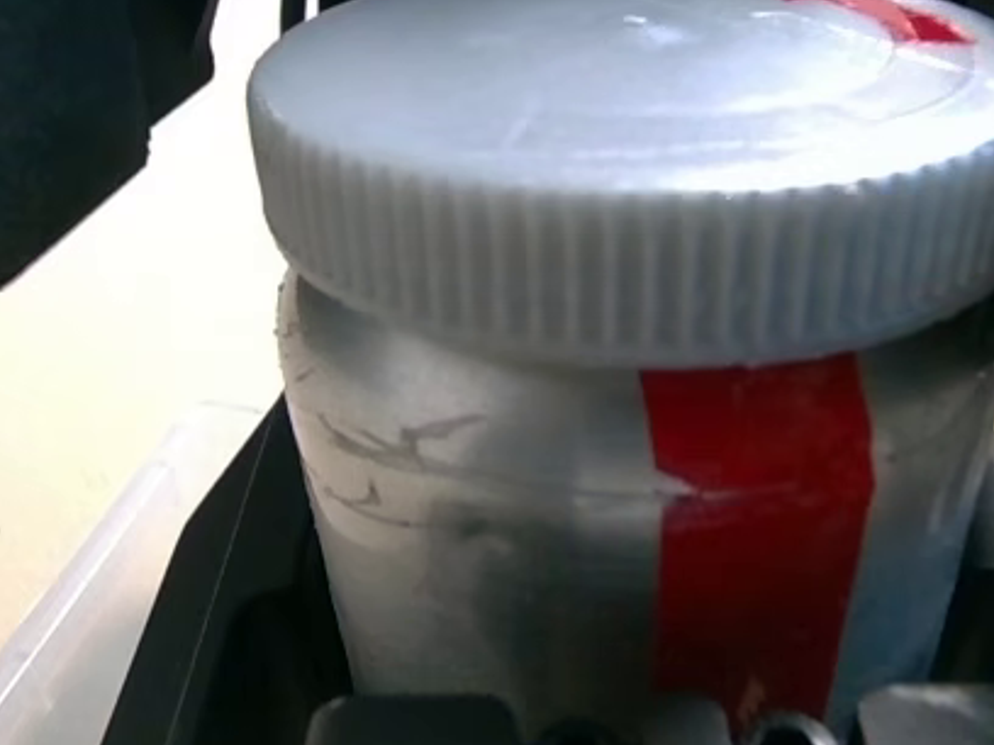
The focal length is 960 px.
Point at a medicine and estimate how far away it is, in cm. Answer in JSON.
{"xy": [641, 237], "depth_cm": 5.6}
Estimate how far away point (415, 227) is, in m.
0.06
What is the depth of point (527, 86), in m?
0.07
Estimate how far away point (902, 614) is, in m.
0.07
